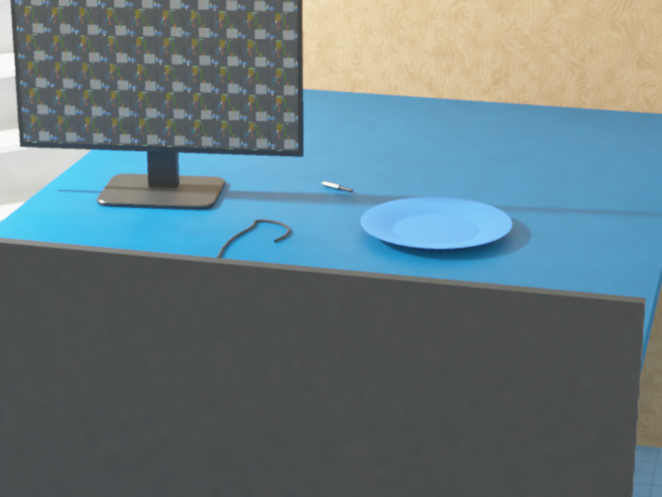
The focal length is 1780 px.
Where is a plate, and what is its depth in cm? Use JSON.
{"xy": [436, 222], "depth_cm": 317.8}
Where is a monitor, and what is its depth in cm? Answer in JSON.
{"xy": [160, 86], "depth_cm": 326.0}
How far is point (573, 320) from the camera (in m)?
2.458
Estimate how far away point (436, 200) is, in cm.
325.3
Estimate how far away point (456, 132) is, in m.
3.703
